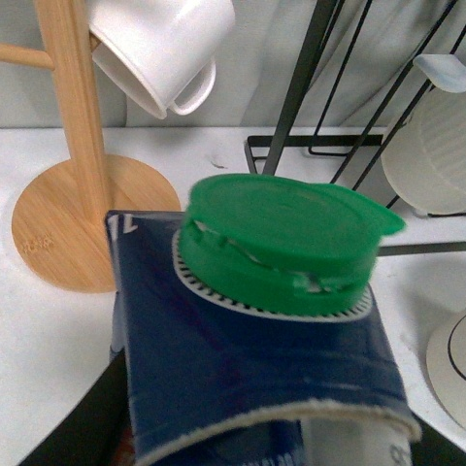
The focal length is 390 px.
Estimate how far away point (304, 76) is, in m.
0.24
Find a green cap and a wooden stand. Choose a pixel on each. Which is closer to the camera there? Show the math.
Green cap: pixel (281, 245), depth ≈ 6.4 cm
Wooden stand: pixel (59, 232), depth ≈ 27.9 cm
Depths: 6.4 < 27.9
Answer: green cap
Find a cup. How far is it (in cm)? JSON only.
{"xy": [158, 46], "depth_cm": 18.6}
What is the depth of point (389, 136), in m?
0.24
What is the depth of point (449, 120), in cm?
20.3
